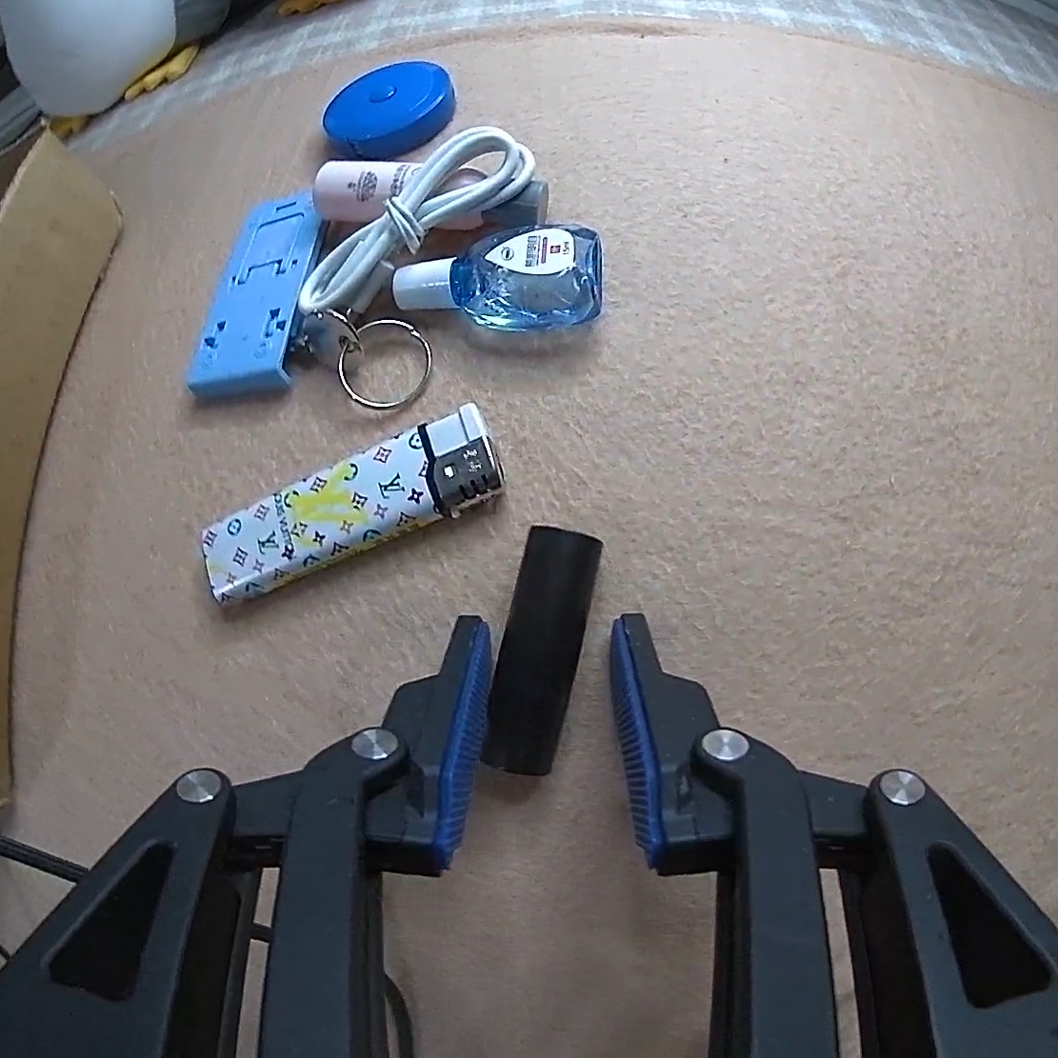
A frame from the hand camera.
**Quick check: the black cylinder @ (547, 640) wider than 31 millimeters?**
no

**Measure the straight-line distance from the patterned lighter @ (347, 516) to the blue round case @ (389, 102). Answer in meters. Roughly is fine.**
It's about 0.15 meters.

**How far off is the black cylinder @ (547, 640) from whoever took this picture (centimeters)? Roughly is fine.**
Maybe 12 centimeters.

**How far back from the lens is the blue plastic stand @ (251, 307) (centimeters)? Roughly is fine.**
16 centimeters from the camera.

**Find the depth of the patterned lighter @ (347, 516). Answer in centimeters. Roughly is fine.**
The depth is 13 centimeters.

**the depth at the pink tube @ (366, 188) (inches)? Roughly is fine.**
Looks like 6 inches.

